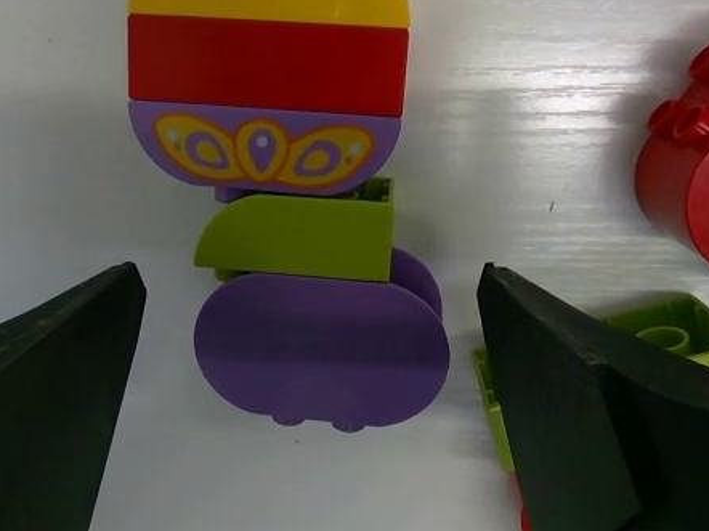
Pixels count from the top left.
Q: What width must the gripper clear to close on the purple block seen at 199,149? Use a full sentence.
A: The purple block seen at 199,149 is roughly 19 millimetres across.
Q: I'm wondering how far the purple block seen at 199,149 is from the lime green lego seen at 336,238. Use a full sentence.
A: The estimated distance from the purple block seen at 199,149 to the lime green lego seen at 336,238 is 38 millimetres.
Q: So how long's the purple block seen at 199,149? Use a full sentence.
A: The span of the purple block seen at 199,149 along its longest direction is 56 millimetres.
